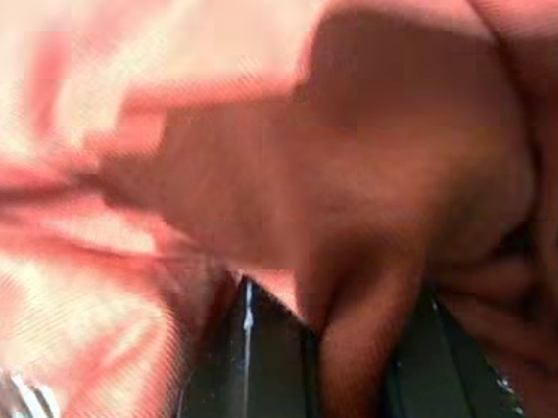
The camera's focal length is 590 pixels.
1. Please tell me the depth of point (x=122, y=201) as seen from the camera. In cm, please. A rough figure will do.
About 10 centimetres.
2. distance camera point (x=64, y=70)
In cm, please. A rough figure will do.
About 10 centimetres.
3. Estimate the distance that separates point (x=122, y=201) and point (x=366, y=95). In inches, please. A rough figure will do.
About 2 inches.
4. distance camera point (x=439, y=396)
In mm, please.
About 77 millimetres.
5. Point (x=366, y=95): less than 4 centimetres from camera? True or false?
False.
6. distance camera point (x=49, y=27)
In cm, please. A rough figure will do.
About 11 centimetres.
